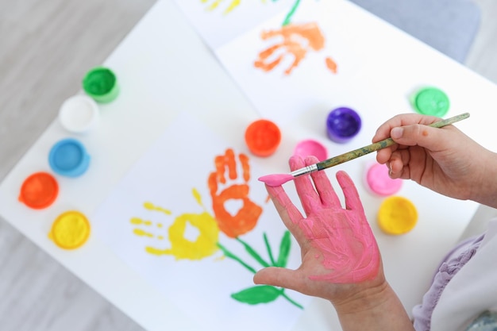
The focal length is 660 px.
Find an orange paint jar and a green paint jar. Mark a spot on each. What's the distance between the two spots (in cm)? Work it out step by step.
Orange paint jar: at (39, 190), depth ≈ 60.4 cm
Green paint jar: at (101, 85), depth ≈ 62.8 cm
Offset across the image ≈ 11.1 cm
Depth offset = 62.8 - 60.4 = 2.4 cm
Total distance = sqrt(offset across the image^2 + depth offset^2) = sqrt(11.1^2 + 2.4^2) = 11.4 cm
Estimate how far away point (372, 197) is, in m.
0.602
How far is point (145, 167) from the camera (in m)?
0.613
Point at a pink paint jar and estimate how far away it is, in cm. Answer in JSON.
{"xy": [381, 180], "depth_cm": 60.0}
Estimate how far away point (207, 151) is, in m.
0.616
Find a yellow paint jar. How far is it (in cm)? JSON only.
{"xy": [70, 230], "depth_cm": 59.5}
